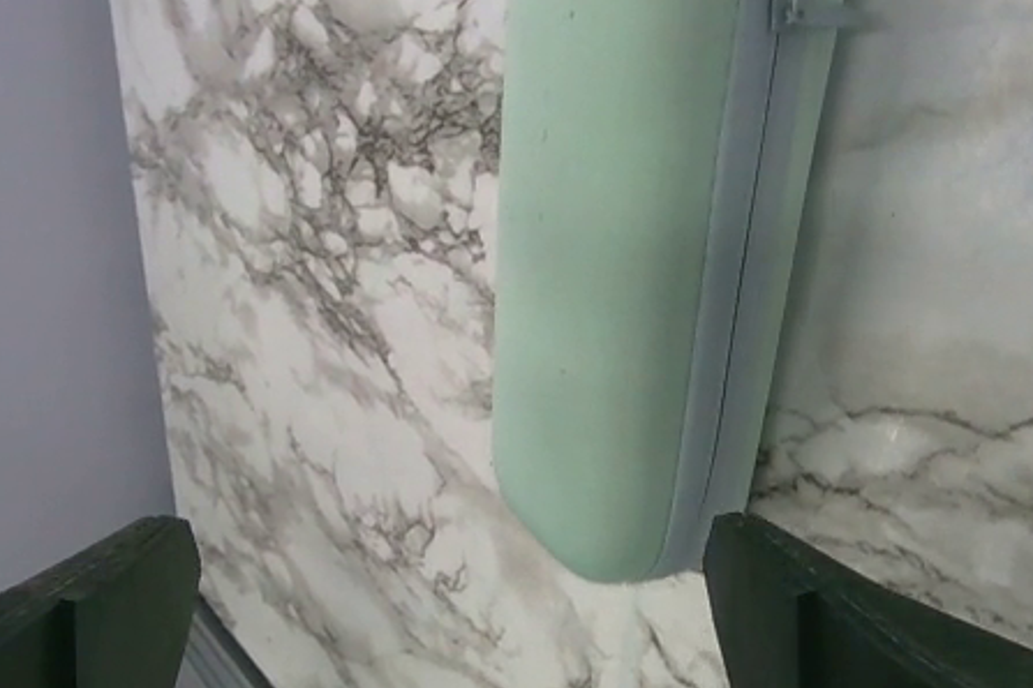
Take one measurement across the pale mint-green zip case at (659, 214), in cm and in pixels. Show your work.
True size ≈ 6.6 cm
Opposite edges: (502, 204), (795, 223)
Size in the image = sqrt((795 - 502)^2 + (223 - 204)^2) = 294 px
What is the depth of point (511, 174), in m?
0.210
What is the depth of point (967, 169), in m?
0.181
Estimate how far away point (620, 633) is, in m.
0.305
